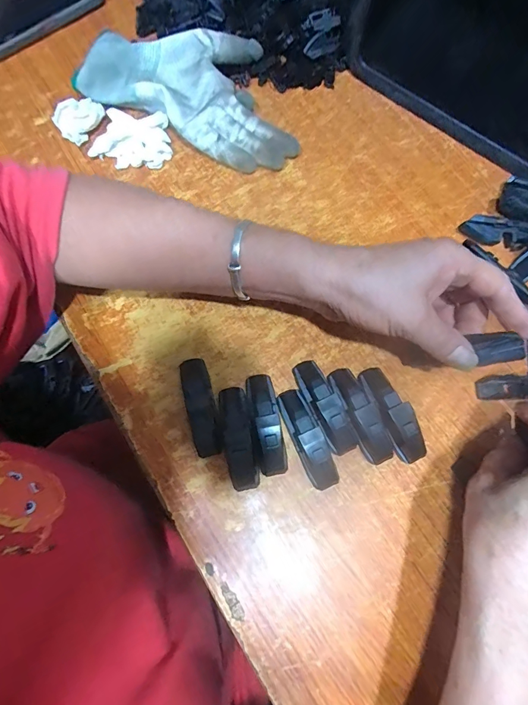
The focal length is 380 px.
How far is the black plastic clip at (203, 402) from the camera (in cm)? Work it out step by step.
Opposite edges: (190, 359), (211, 456)
Real size ≈ 7.5 cm
Size in the image = sqrt((211 - 190)^2 + (456 - 359)^2) = 99 px
Depth = focal length * real size / size in the image = 380 * 7.5 / 99 = 28.8 cm
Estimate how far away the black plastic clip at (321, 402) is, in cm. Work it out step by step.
Opposite edges: (301, 362), (351, 450)
Real size ≈ 7.7 cm
Size in the image = sqrt((351 - 301)^2 + (450 - 362)^2) = 101 px
Depth = focal length * real size / size in the image = 380 * 7.7 / 101 = 29.0 cm
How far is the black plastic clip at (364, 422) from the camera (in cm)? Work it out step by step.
Opposite edges: (341, 369), (383, 462)
Real size ≈ 7.7 cm
Size in the image = sqrt((383 - 341)^2 + (462 - 369)^2) = 102 px
Depth = focal length * real size / size in the image = 380 * 7.7 / 102 = 28.7 cm
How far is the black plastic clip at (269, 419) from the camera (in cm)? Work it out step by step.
Opposite edges: (258, 375), (276, 475)
Real size ≈ 7.6 cm
Size in the image = sqrt((276 - 258)^2 + (475 - 375)^2) = 102 px
Depth = focal length * real size / size in the image = 380 * 7.6 / 102 = 28.3 cm
